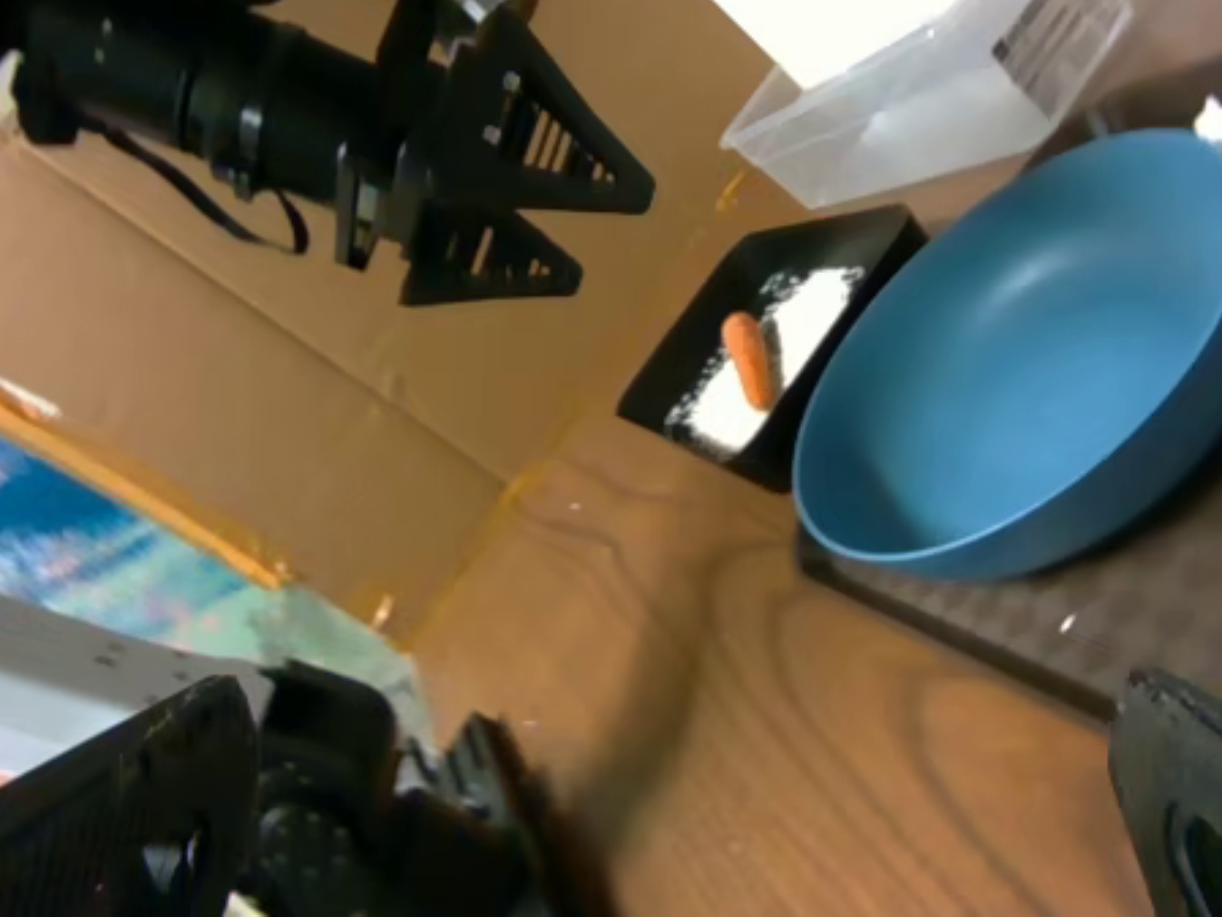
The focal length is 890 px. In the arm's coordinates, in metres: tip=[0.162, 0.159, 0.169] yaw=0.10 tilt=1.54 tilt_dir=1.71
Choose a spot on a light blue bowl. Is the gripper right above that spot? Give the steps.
Light blue bowl: pixel (1038, 376)
Going straight down, the gripper lands: below the picture
Error right in the picture ~ 0.036 m
Error up in the picture ~ 0.272 m
Picture right, in the arm's axes = (cos(yaw), sin(yaw)) = (cos(0.10), sin(0.10)) = (0.995, 0.100)
Picture up, in the arm's axes = (-sin(yaw), cos(yaw)) = (-0.100, 0.995)
Move = error right * picture right + error up * picture up = 0.036 * (0.995, 0.100) + 0.272 * (-0.100, 0.995) = (0.009, 0.274) m
New position = tip + move = (0.162, 0.159) + (0.009, 0.274) = (0.171, 0.433) m
Distance to move = sqrt(0.009**2 + 0.274**2) = 0.274 m
Lined up (within 0.02 m)? 0.274 >= 0.02, so no
